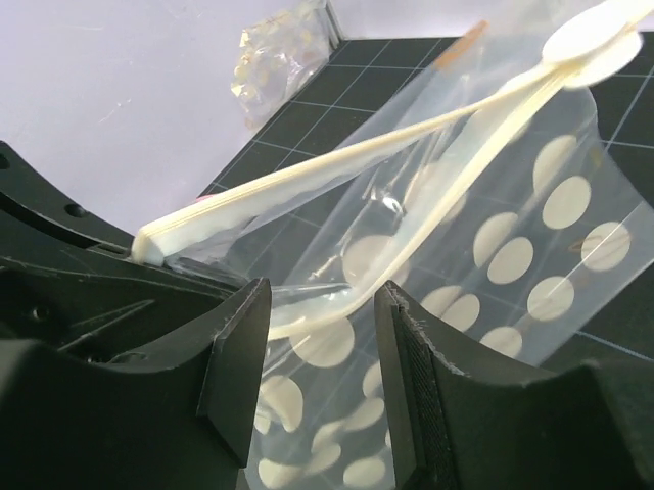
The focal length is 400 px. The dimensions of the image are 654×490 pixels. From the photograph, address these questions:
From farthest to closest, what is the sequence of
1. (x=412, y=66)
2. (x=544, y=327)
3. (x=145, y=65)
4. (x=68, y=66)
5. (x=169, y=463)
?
(x=412, y=66)
(x=145, y=65)
(x=68, y=66)
(x=544, y=327)
(x=169, y=463)

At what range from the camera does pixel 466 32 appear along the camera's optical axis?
64.6 cm

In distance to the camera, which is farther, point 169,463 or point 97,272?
point 97,272

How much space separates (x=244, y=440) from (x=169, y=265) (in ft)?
0.276

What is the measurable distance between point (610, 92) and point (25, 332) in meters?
0.569

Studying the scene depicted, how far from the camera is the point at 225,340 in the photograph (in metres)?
0.088

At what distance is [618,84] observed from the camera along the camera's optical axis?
453 millimetres

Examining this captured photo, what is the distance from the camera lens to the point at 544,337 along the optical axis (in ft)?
1.093

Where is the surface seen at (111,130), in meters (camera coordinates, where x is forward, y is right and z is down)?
(0.601, -0.328, -0.173)

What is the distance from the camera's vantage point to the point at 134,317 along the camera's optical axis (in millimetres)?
161

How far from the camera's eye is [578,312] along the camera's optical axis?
1.085 ft

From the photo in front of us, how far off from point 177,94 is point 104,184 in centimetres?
18.5

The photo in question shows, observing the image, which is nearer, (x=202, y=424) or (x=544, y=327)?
(x=202, y=424)

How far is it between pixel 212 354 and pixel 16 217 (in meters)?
0.126

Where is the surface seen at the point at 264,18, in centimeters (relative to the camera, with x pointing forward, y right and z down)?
(71.5, -11.6, -40.6)

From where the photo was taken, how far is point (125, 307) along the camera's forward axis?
0.522 feet

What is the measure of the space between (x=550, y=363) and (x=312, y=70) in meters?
0.634

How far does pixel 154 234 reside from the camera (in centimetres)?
15.2

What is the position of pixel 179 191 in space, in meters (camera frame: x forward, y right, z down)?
(0.705, -0.264, -0.094)

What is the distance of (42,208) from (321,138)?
513 mm

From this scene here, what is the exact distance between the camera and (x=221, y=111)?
71.4 cm

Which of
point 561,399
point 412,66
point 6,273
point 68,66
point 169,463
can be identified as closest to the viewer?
point 561,399
